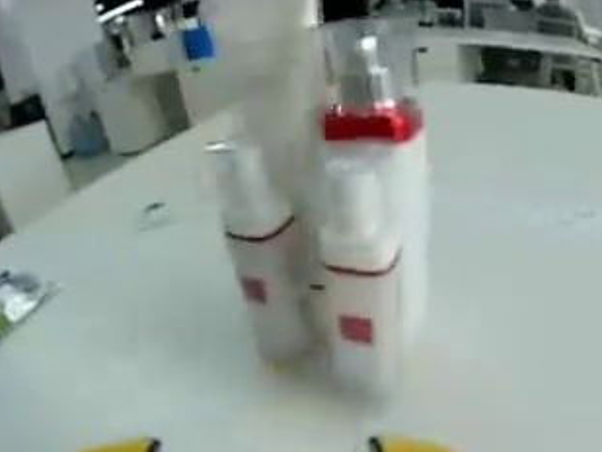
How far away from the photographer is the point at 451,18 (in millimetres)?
3958

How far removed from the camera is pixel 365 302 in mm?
150

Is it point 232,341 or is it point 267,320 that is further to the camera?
point 232,341

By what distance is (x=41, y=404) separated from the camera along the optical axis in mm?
200

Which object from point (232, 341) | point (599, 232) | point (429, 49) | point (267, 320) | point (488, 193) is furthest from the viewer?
point (429, 49)

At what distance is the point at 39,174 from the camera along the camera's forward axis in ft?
5.497

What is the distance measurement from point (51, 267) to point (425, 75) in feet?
6.742

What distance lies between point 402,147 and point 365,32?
46 millimetres

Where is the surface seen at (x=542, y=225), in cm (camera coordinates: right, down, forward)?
(19.8, -0.5, 29.3)

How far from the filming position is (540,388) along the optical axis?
168 mm

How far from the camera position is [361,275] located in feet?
0.475

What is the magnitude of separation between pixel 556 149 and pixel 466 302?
0.326m

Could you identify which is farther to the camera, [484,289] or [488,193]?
[488,193]

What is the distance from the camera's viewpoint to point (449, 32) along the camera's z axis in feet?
7.565

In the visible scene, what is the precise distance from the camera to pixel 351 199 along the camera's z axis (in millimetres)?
140

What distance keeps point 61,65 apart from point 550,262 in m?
4.677

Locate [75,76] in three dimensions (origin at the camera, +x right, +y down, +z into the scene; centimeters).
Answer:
(-233.8, -164.0, 364.8)

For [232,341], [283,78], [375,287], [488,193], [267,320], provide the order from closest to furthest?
[375,287] < [283,78] < [267,320] < [232,341] < [488,193]

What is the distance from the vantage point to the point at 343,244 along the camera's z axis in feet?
0.474

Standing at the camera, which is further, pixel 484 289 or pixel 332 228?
pixel 484 289

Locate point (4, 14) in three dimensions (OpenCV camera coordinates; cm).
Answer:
(-313.3, -243.3, 314.8)

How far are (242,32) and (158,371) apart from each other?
0.191 meters

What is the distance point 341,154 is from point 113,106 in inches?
145.23
